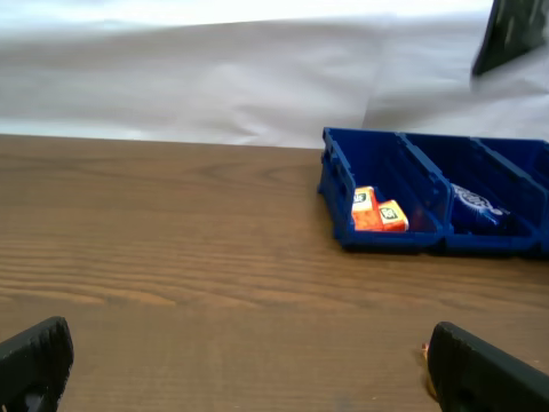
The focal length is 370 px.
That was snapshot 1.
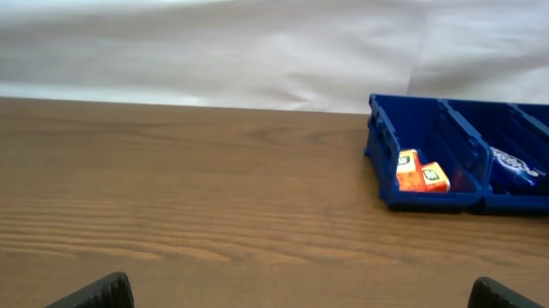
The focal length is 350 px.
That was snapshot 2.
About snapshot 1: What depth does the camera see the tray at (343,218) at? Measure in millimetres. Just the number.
395

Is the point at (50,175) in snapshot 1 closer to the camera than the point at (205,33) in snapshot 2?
Yes.

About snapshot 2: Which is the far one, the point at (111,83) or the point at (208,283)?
point at (111,83)

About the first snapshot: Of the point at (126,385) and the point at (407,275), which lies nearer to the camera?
point at (126,385)

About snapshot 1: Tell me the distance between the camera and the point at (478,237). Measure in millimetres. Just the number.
396

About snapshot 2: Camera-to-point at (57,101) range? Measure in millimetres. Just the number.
618

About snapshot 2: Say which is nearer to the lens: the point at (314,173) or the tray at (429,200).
tray at (429,200)

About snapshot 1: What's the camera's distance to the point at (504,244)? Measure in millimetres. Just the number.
400

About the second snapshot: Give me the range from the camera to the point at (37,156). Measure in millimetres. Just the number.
465

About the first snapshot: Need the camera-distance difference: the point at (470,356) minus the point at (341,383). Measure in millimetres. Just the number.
-195

